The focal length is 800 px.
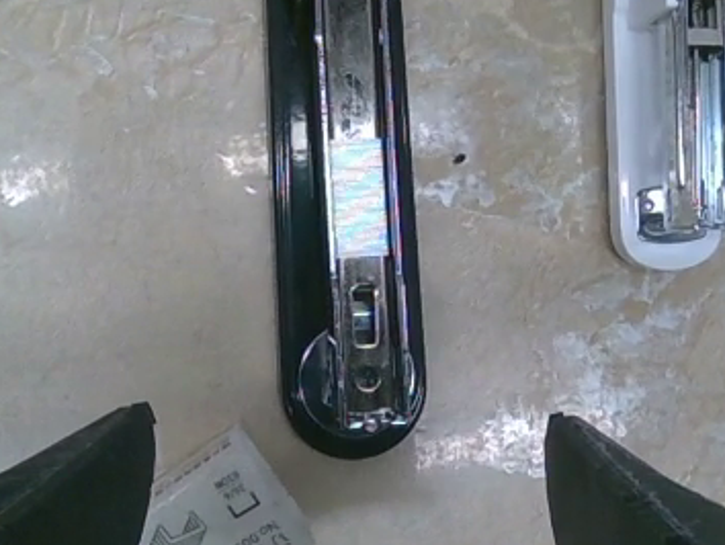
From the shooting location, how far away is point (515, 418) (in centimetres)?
21.1

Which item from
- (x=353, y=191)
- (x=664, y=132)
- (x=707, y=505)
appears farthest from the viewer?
(x=664, y=132)

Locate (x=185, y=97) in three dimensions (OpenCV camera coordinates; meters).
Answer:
(-0.043, -0.042, 0.197)

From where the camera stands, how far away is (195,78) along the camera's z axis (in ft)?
0.646

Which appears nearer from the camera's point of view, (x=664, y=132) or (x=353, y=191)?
(x=353, y=191)

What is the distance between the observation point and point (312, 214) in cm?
18.4

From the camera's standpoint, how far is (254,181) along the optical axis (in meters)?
0.199

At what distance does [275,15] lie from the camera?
19.2 cm

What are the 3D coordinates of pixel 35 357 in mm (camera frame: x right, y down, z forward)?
(-78, 20, 192)

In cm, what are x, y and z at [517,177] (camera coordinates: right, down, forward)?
(4.1, -2.5, 21.0)

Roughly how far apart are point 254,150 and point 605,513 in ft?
0.415

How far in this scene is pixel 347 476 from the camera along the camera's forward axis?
0.204 metres

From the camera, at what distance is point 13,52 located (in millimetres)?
190

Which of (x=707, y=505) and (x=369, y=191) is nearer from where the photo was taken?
(x=707, y=505)

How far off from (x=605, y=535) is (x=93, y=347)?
0.132 meters

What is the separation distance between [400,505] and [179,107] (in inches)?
4.51

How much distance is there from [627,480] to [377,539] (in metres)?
0.113

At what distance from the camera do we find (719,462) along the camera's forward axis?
22.1 centimetres

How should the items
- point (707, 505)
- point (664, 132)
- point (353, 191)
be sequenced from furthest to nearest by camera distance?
1. point (664, 132)
2. point (353, 191)
3. point (707, 505)

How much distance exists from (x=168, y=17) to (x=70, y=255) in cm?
6.2

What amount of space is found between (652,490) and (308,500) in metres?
0.117

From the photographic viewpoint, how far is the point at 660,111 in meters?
0.199

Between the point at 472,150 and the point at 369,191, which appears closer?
the point at 369,191
